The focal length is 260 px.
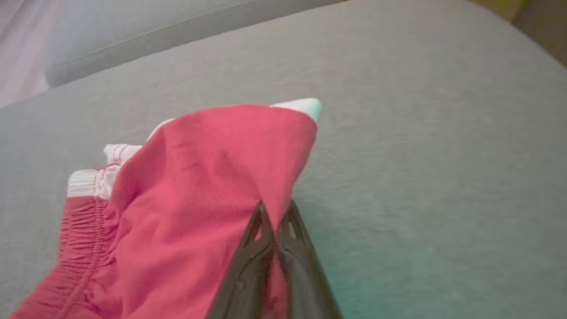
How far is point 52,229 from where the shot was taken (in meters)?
0.18

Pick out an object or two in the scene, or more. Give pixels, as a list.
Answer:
- garment (188, 208)

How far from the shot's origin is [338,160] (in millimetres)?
189

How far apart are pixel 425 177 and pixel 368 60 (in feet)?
0.43

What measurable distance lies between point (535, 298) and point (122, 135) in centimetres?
31.2

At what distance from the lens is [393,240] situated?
15.3cm

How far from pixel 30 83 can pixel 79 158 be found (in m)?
1.34

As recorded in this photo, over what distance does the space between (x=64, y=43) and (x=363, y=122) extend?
1.770ft

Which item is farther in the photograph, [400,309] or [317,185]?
[317,185]

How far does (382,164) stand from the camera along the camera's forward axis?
0.18 meters

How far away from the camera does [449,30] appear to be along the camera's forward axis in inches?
11.03

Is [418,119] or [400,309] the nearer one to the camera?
[400,309]

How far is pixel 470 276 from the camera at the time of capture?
0.455 feet

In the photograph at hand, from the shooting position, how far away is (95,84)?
295 millimetres

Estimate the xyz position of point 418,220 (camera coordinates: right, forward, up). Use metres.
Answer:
(0.083, 0.159, -0.038)

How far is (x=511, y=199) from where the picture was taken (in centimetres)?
16.1

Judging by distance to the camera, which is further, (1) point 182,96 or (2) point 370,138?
(1) point 182,96

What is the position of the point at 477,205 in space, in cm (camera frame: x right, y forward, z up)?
(12.0, 16.1, -2.9)
